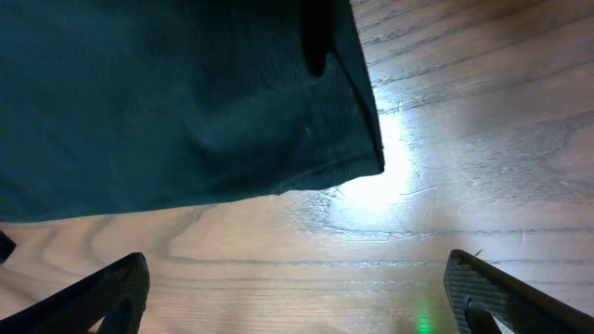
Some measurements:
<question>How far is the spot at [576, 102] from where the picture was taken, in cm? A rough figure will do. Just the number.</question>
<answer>10</answer>
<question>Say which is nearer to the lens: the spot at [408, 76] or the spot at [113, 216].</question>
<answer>spot at [408, 76]</answer>
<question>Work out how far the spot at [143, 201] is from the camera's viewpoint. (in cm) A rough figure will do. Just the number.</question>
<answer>19</answer>
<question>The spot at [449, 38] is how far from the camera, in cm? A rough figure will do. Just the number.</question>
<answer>10</answer>
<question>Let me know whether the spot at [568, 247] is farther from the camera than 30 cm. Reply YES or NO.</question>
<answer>NO</answer>
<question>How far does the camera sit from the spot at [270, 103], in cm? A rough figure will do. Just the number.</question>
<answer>12</answer>
